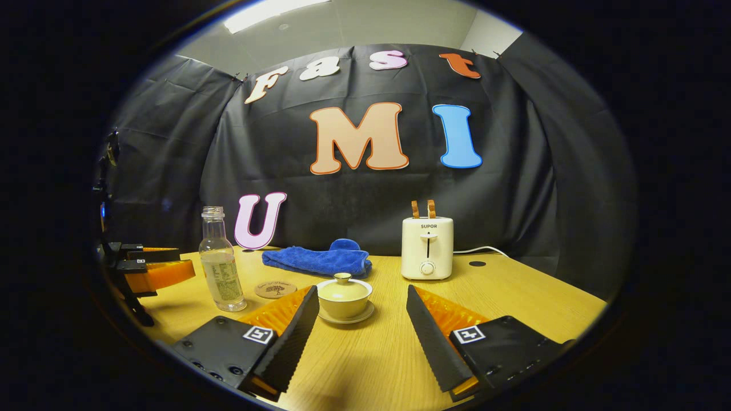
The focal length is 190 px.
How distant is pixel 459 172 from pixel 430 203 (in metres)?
0.235

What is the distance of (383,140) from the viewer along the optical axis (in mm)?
650

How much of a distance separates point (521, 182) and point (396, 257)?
0.581m

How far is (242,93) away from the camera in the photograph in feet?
2.749

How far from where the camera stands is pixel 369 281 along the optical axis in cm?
42.4

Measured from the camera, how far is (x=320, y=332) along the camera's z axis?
199 mm

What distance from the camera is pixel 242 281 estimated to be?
0.351 m

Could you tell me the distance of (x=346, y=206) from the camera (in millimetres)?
706

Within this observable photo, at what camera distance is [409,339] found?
0.587 feet

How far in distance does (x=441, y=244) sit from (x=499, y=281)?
18.6 cm

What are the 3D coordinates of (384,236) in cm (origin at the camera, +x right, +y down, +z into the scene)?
(6.9, 11.4, 69.0)

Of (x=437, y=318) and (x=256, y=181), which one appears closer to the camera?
(x=437, y=318)

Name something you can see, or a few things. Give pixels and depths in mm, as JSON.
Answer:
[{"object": "blue cloth", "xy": [317, 260], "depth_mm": 513}, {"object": "teacup", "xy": [344, 302], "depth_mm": 213}, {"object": "toaster", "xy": [427, 247], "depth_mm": 391}]

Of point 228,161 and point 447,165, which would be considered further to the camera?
point 228,161

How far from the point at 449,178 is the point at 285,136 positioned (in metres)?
0.744

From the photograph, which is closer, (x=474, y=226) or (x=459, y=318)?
(x=459, y=318)

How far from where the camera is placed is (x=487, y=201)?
0.551 meters

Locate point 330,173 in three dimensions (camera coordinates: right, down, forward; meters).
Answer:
(-0.141, -0.164, 0.701)
